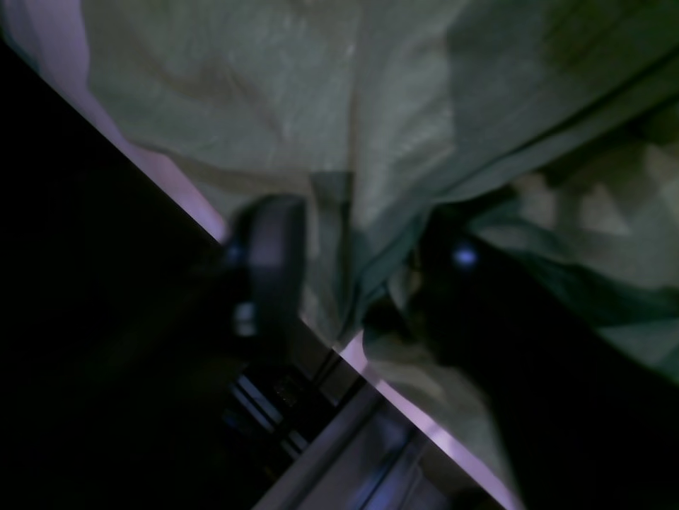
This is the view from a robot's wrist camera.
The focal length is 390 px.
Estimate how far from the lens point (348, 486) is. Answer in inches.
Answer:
9.5 in.
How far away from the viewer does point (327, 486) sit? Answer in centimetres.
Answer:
23.8 cm.
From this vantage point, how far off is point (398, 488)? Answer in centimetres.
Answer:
24.7 cm.
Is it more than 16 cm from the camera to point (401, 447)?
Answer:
Yes.
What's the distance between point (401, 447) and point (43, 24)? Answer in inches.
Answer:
13.6 in.
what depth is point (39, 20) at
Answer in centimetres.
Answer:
23.8 cm.
